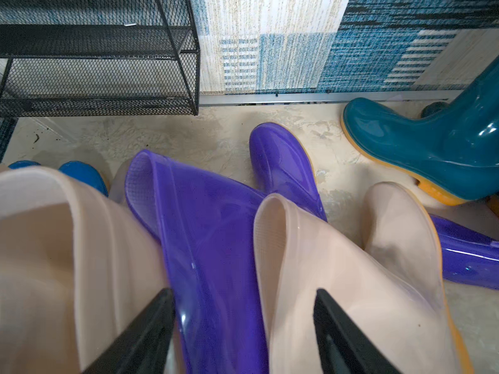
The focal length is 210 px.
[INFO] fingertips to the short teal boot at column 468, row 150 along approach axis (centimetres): 21.0
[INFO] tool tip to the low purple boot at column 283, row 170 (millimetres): 217
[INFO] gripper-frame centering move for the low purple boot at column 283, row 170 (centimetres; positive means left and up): [-5.4, -3.2]
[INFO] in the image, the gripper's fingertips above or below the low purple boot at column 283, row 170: below
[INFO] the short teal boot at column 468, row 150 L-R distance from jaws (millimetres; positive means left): -305
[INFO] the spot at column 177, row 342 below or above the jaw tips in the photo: below
